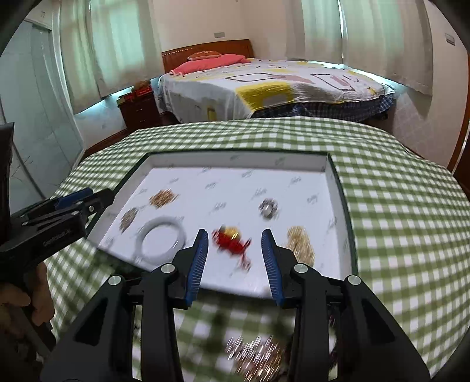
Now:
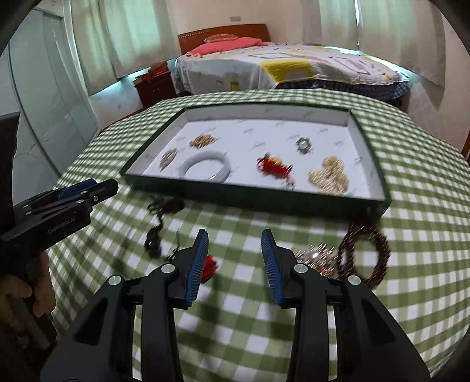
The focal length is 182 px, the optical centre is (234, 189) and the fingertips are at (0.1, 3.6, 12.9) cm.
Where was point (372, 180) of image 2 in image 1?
[343, 255]
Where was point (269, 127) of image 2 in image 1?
[234, 179]
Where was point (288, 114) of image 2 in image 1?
[257, 162]
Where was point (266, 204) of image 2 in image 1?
[217, 291]
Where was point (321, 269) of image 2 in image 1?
[266, 364]
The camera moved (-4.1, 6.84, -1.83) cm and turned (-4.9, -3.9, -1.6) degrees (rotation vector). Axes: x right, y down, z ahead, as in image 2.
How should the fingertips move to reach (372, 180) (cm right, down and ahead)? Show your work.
Same point in image 1: (343, 255)
Lens distortion: too large to triangulate
Estimated depth ~ 16.8 cm
Right of the camera ~ 16.1 cm
Down from the camera ~ -1.0 cm
Offset = (right, down, depth) - fingertips = (16.1, -1.0, 16.8) - (0.1, 3.6, 12.9) = (16.0, -4.6, 3.9) cm
Between the fingers? no
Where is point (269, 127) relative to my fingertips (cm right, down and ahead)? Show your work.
Same point in image 1: (234, 179)
Lens distortion: too large to triangulate
Estimated depth ~ 29.5 cm
Right of the camera ~ 5.9 cm
Down from the camera ~ -10.7 cm
Offset = (right, down, depth) - fingertips = (5.9, -10.7, 29.5) - (0.1, 3.6, 12.9) = (5.8, -14.3, 16.6) cm
Between the fingers? no
